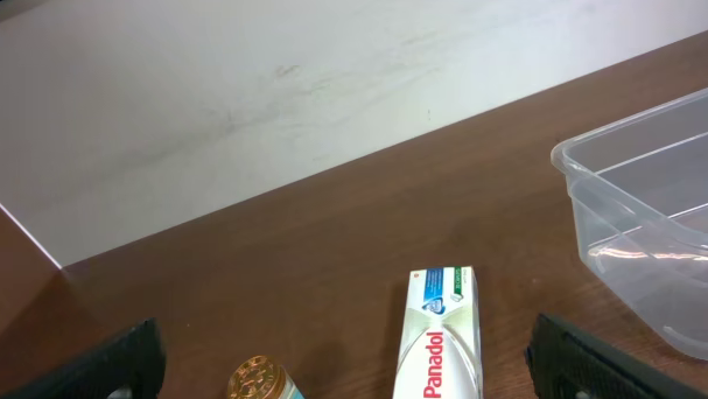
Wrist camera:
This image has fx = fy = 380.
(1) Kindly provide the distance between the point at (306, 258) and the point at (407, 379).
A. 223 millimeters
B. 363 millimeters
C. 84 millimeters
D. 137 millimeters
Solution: A.
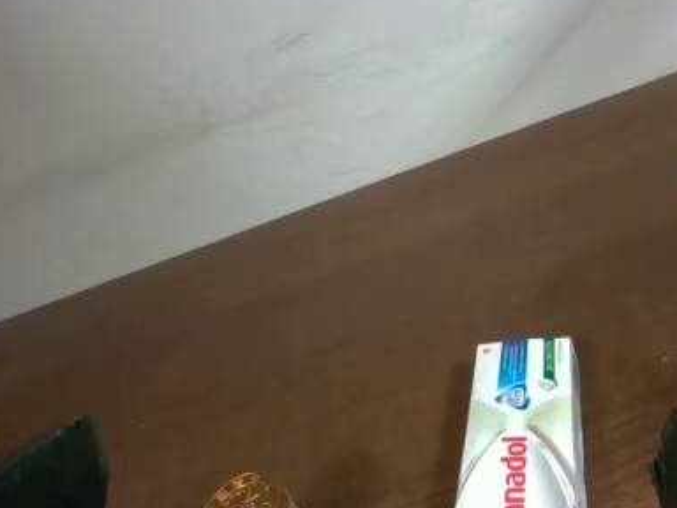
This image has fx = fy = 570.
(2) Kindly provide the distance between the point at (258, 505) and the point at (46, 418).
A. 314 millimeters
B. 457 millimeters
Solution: A.
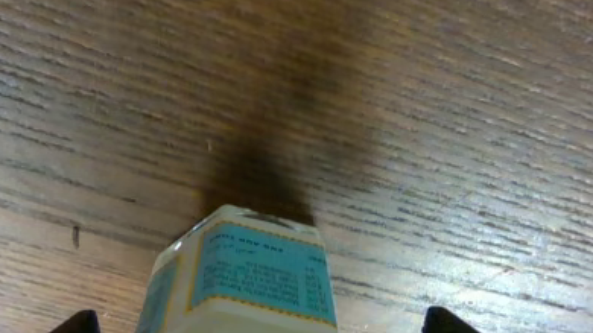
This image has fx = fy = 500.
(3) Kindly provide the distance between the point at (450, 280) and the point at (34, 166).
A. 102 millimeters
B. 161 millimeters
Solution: A.
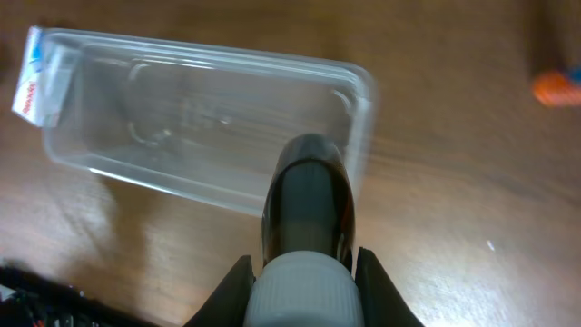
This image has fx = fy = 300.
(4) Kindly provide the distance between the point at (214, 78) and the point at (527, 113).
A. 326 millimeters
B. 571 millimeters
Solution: A.
